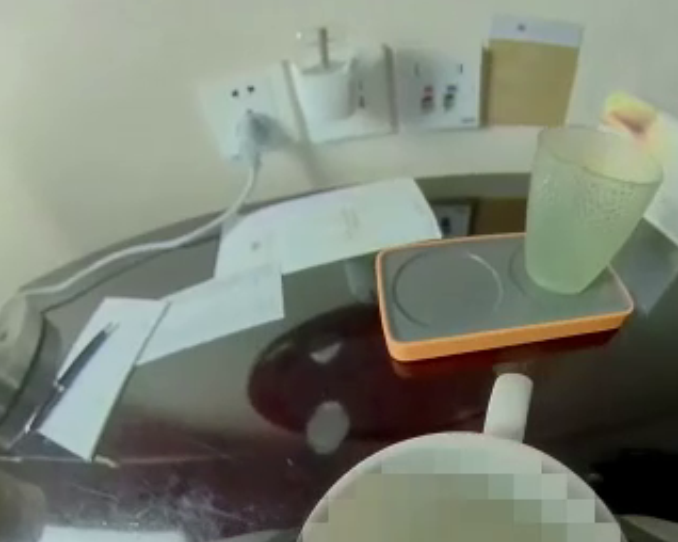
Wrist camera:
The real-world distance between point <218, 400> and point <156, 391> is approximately 6.2 cm.
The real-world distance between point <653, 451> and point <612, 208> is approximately 15.2 cm.
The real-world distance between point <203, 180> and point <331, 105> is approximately 18.7 cm.
